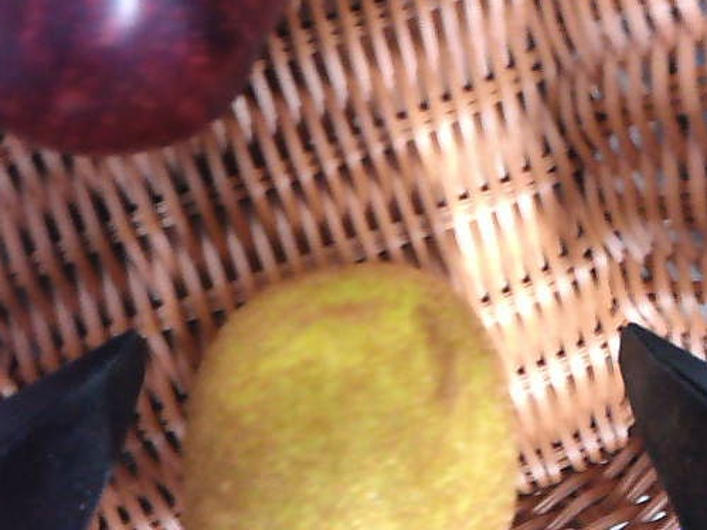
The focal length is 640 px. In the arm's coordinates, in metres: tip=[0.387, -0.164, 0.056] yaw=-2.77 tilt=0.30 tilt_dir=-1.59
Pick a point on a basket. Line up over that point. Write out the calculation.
Basket: pixel (567, 118)
Going straight down, the gripper lands at: (390, 345)
Gap right in the image ≈ 0.042 m
Gap up in the image ≈ 0.044 m
Image right, in the arm's axes = (cos(yaw), sin(yaw)) = (cos(-2.77), sin(-2.77)) = (-0.932, -0.363)
Image up, in the arm's axes = (-sin(yaw), cos(yaw)) = (0.363, -0.932)
Move = gap right × image right + gap up × image up = 0.042 × (-0.932, -0.363) + 0.044 × (0.363, -0.932) = (-0.023, -0.056) m
New position = tip + move = (0.387, -0.164) + (-0.023, -0.056) = (0.364, -0.220) m
Distance to move = √((-0.023)² + (-0.056)²) = 0.061 m
Lined up before moving (within 0.02 m)? 0.061 ≥ 0.02, so no
